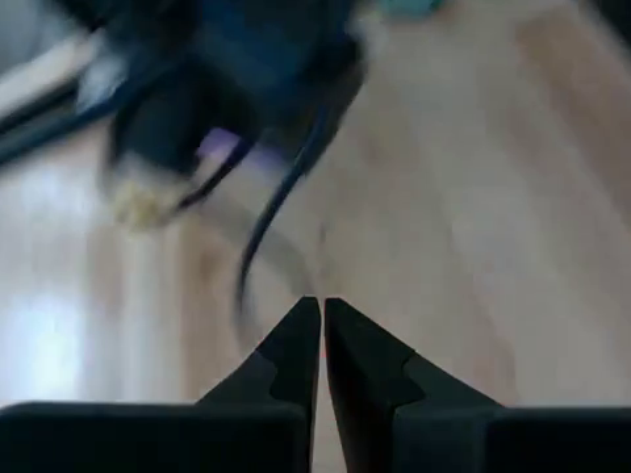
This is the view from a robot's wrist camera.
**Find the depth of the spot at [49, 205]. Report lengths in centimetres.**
44.3 centimetres

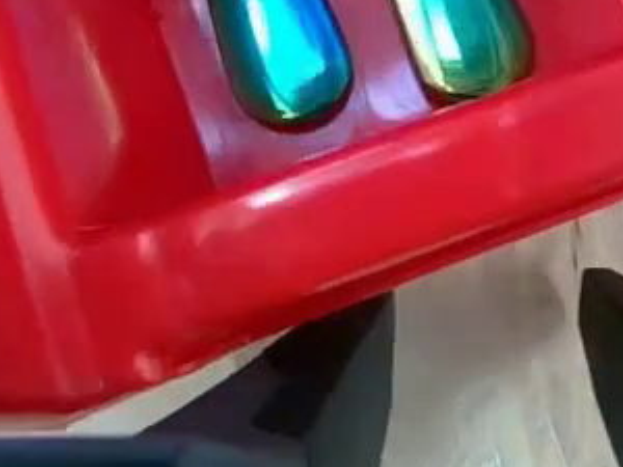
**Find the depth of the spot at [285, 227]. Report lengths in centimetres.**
6.3 centimetres

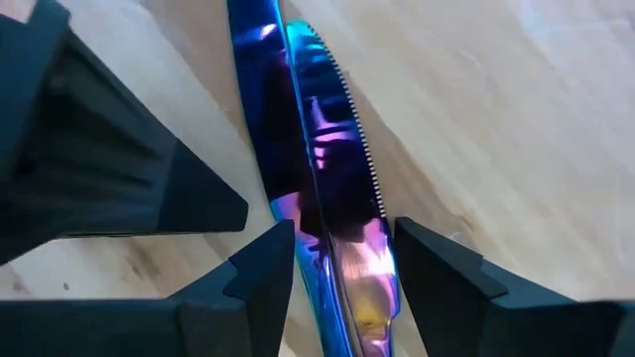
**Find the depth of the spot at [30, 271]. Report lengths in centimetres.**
18.6 centimetres

